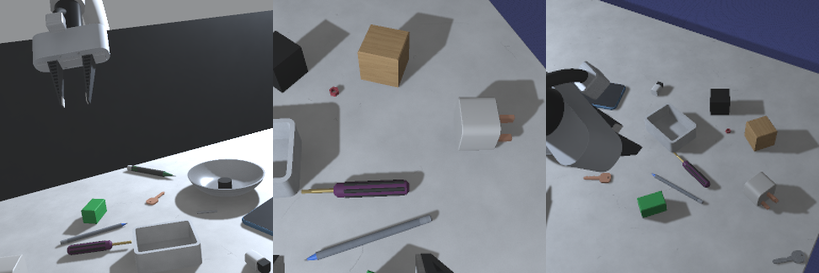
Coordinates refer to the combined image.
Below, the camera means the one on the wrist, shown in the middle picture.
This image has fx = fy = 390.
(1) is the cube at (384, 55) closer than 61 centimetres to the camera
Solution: Yep
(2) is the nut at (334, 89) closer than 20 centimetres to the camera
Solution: Nope
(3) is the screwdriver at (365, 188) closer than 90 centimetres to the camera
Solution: Yep
